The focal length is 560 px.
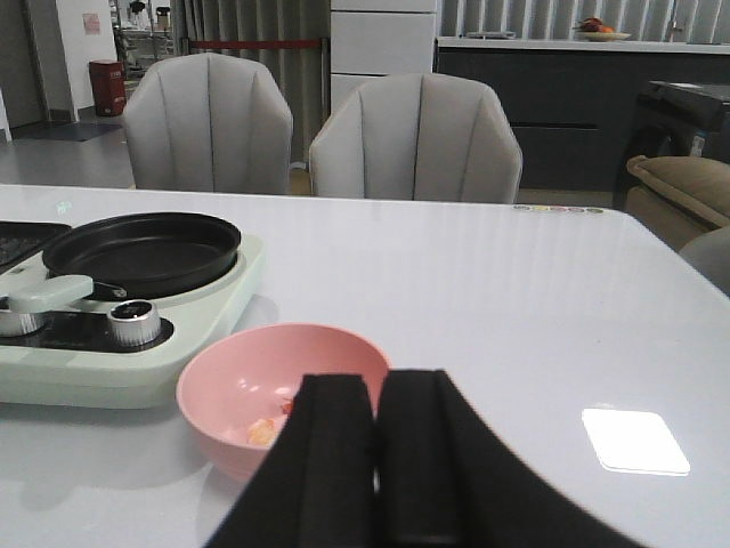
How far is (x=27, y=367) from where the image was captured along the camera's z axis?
0.363 metres

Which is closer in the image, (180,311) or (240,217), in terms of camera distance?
(180,311)

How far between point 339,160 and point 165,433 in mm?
984

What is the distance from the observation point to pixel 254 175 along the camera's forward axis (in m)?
1.786

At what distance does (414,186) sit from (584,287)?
0.785 m

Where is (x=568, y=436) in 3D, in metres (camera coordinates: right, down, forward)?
(0.145, 0.123, 0.397)

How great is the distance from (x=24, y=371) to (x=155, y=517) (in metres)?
0.131

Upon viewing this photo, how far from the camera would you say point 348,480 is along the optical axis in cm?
7.9

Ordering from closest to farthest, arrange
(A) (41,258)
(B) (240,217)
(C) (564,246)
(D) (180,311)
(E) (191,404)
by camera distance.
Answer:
(E) (191,404) < (D) (180,311) < (A) (41,258) < (C) (564,246) < (B) (240,217)

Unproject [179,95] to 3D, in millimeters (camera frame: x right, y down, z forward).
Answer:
(-556, -504, 1724)

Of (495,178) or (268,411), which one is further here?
(495,178)

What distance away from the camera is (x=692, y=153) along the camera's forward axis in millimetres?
1695

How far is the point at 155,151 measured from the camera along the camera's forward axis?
1691 mm

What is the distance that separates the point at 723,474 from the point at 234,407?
0.323 m

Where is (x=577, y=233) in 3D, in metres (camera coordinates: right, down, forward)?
(0.299, -0.038, 0.782)

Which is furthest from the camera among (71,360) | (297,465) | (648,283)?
(648,283)

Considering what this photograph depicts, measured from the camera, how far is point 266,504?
0.073 m

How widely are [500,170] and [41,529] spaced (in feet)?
3.563

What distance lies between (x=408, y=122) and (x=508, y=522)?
133.5 centimetres

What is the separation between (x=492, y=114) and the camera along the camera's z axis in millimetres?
1261

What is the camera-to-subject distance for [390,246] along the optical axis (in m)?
0.727

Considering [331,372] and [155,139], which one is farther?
[155,139]

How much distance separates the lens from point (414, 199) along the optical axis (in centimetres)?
137.4
